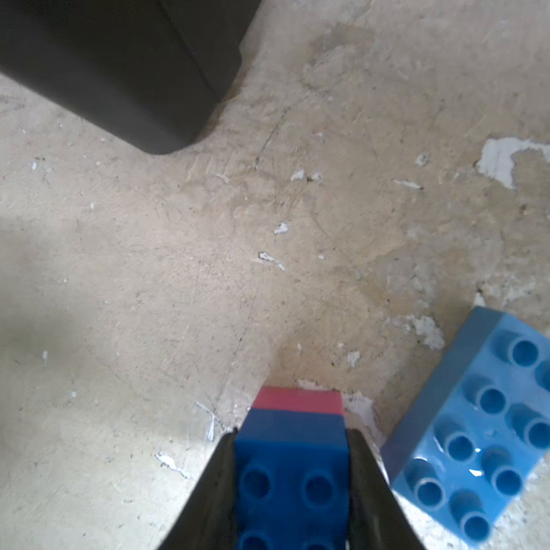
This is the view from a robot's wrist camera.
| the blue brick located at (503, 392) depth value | 94 mm |
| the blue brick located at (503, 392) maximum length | 63 mm |
